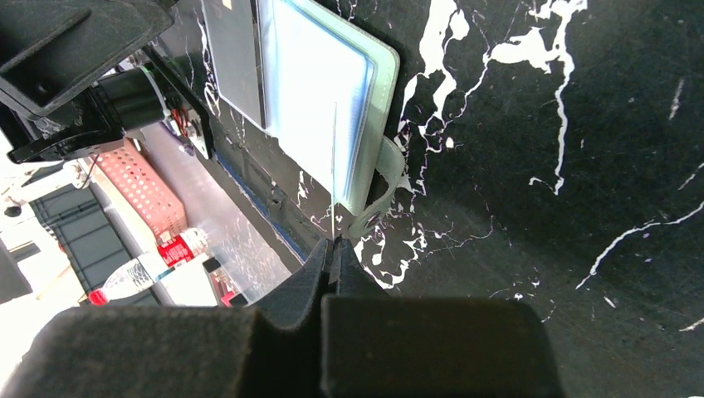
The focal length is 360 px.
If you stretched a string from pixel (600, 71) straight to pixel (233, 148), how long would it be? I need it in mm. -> 315 millimetres
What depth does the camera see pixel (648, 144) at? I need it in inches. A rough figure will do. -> 4 inches
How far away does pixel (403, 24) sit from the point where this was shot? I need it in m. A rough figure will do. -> 0.13 metres
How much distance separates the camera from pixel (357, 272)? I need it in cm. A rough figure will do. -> 10 centimetres
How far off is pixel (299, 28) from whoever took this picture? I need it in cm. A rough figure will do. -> 17 centimetres
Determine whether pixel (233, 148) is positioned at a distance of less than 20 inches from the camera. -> Yes
